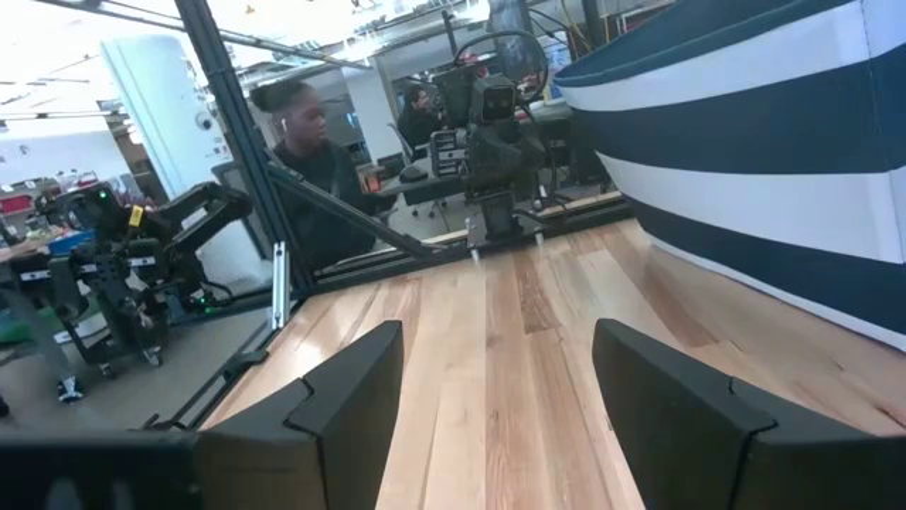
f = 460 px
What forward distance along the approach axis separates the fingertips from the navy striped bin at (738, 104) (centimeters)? 22.2 centimeters
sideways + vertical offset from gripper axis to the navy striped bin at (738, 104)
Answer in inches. right by 6.9 inches and up by 1.8 inches
